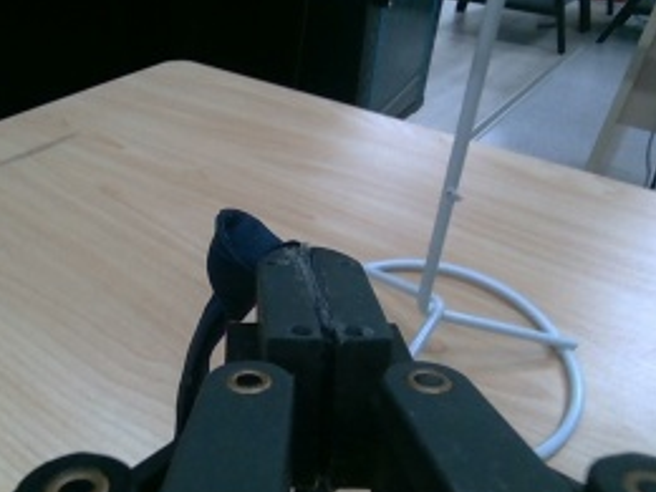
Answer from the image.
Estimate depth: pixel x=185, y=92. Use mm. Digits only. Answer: 533
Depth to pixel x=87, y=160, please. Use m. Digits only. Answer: 0.406
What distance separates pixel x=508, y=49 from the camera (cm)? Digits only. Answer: 303.5
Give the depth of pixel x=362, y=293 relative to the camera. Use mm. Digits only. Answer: 94
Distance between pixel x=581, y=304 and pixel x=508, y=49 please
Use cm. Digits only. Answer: 301.9
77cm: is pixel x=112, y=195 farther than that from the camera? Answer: No
